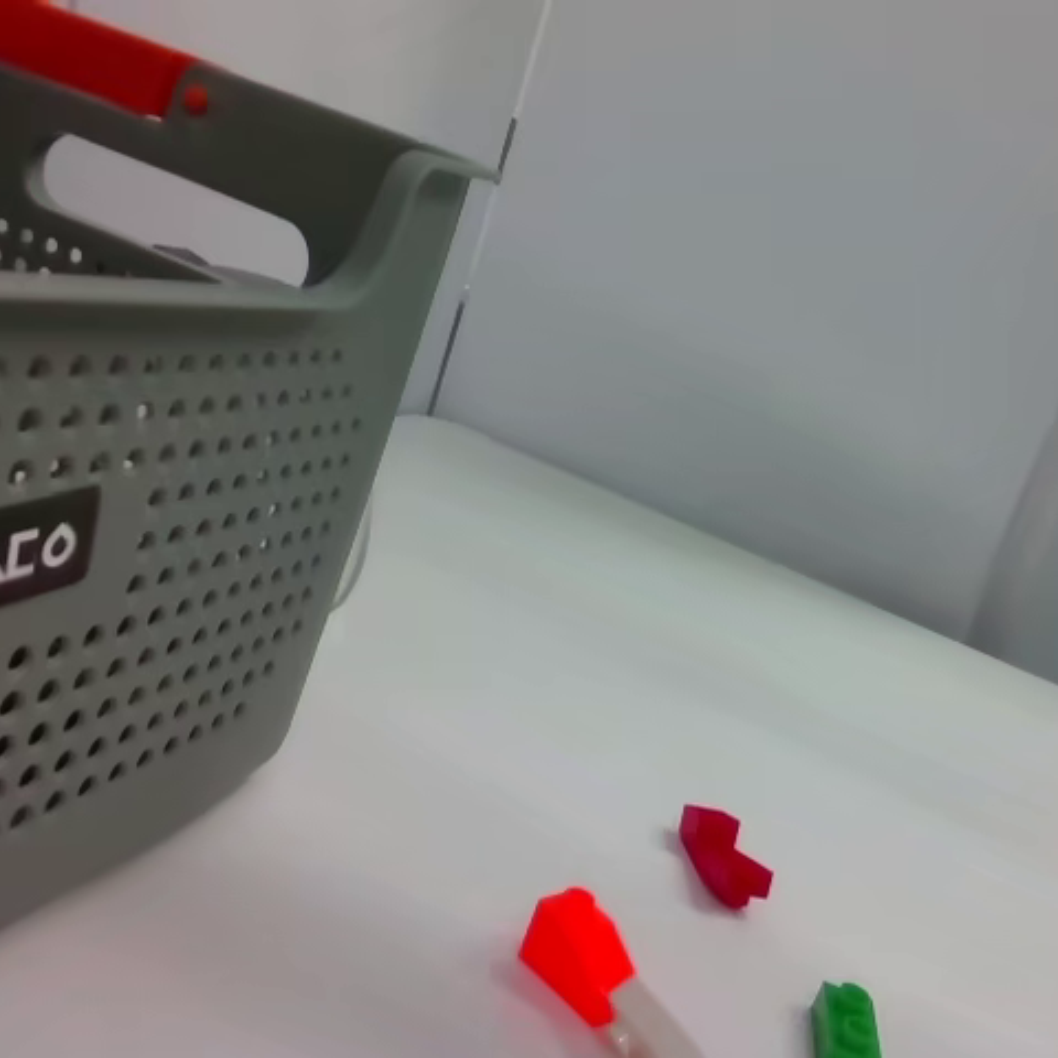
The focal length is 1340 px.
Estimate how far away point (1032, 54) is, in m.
0.800
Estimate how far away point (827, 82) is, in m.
0.835
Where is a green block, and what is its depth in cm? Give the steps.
Location: (849, 1021)
Edges: (810, 1019), (876, 1019)
Size in the image = 876 - 810 = 66 px
True size ≈ 1.9 cm
Depth = focal length * true size / size in the image = 1340 * 1.9 / 66 = 38.6 cm
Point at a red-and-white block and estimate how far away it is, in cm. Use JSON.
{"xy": [580, 955], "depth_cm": 35.6}
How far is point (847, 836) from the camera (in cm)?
51.8
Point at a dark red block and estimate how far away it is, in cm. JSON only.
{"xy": [724, 856], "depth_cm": 44.6}
